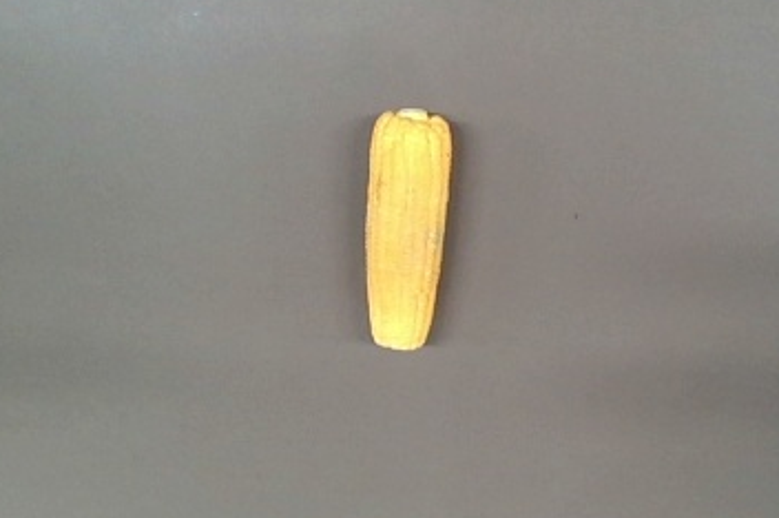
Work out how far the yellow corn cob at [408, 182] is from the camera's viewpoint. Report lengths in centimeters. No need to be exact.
52 cm
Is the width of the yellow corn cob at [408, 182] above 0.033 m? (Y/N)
Y
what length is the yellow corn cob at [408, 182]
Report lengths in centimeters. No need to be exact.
15 cm
